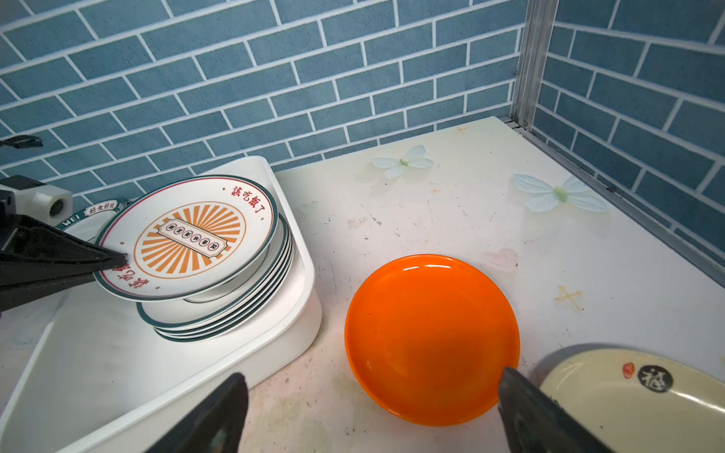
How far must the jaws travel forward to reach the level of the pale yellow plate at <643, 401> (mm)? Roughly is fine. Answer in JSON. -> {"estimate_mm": 48}
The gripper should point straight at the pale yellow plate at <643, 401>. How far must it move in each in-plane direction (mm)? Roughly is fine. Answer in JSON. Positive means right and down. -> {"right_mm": 195, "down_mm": 90}
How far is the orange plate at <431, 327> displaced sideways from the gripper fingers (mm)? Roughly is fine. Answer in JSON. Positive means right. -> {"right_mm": 62}
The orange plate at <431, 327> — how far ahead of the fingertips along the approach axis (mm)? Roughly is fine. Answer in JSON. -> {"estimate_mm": 119}
